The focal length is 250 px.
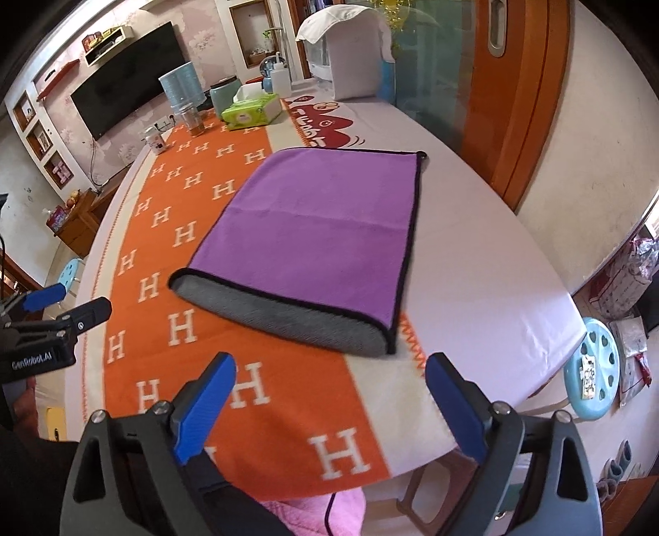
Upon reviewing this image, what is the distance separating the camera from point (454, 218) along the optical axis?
315 millimetres

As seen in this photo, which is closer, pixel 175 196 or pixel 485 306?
pixel 485 306

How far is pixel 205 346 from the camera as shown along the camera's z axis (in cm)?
26.5

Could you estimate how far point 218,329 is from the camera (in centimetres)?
27.5

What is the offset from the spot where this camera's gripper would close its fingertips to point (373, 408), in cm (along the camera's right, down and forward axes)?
(3.9, 8.0, 8.4)

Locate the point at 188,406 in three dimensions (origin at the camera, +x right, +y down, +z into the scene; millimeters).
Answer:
(-51, 44, 72)

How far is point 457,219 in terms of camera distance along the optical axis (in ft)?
1.029

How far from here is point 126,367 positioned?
0.261 m

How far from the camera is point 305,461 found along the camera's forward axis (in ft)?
0.634

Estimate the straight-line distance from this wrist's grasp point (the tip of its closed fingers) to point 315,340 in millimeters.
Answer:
117

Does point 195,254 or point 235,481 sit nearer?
point 235,481

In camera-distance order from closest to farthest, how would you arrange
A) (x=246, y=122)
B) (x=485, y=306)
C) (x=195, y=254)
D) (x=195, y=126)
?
1. (x=485, y=306)
2. (x=195, y=254)
3. (x=246, y=122)
4. (x=195, y=126)

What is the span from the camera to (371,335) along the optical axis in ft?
0.749

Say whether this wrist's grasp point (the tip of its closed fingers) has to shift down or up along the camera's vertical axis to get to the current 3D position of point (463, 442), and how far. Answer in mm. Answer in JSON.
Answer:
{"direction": "down", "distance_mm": 21}

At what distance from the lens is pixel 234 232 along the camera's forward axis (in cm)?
34.2

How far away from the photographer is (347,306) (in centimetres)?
26.4

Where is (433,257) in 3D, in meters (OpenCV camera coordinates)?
(0.124, -0.031, 0.287)

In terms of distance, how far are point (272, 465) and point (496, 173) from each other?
50.8 cm

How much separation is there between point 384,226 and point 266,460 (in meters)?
0.303

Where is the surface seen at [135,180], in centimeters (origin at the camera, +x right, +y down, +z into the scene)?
(-59.8, -31.4, 55.4)

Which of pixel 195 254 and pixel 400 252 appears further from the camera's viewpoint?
pixel 195 254

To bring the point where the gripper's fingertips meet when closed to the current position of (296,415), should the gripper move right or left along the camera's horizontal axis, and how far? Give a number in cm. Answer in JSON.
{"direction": "left", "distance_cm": 3.4}

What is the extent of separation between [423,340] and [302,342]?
124 millimetres

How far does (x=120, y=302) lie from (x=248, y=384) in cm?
29.6

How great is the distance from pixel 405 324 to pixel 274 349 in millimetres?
140

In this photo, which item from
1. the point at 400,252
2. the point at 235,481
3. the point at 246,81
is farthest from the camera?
the point at 246,81

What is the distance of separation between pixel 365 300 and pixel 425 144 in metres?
0.364
